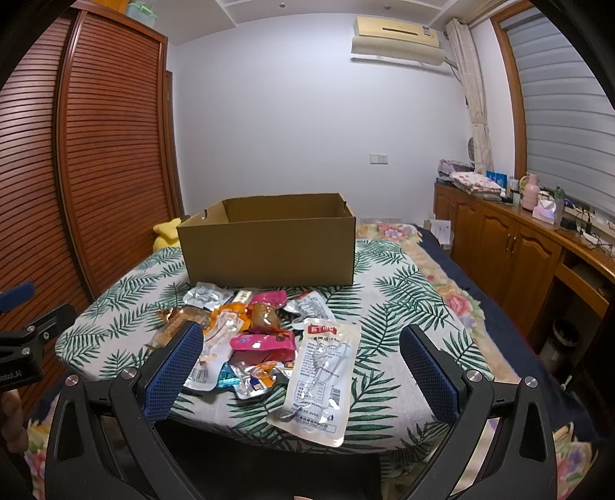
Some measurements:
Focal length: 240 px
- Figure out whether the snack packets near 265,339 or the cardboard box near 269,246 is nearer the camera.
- Pretty sure it's the snack packets.
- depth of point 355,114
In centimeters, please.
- About 170.7 centimeters.
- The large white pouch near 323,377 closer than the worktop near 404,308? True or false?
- True
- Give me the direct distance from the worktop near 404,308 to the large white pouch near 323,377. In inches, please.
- About 7.0 inches.
